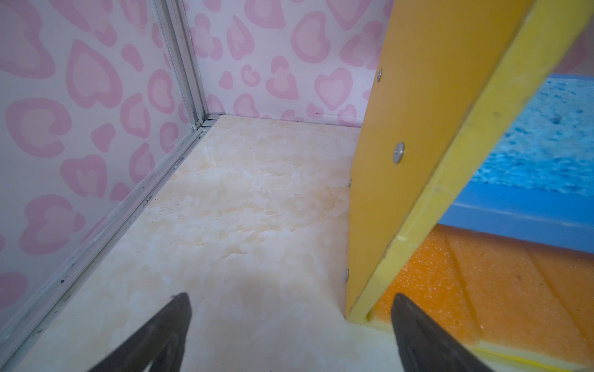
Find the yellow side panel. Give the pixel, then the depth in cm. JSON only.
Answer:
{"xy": [462, 161], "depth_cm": 6.9}

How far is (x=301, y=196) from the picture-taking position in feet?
0.934

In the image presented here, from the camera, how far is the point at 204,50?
15.91 inches

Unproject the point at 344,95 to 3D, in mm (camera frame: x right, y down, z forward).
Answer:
(110, -170, 417)

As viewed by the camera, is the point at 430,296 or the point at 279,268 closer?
the point at 430,296

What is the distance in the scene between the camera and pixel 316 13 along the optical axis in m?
0.345

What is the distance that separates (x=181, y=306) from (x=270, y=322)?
11.6cm

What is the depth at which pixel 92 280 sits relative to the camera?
202 mm

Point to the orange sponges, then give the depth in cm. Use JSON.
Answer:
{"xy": [466, 290], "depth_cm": 16.8}

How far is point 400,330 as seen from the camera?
8.7 cm

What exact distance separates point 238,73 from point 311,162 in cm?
24.2

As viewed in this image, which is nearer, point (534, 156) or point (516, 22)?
point (516, 22)

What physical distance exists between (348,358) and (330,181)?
195 millimetres

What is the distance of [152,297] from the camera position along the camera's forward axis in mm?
192

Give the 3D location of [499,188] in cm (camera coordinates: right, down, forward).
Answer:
(8.8, 0.1, 8.7)

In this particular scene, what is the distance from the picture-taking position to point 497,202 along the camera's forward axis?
0.082 meters

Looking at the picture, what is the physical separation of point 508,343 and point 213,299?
22.9 centimetres

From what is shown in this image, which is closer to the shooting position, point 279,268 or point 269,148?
point 279,268

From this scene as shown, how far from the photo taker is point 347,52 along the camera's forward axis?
1.222 feet
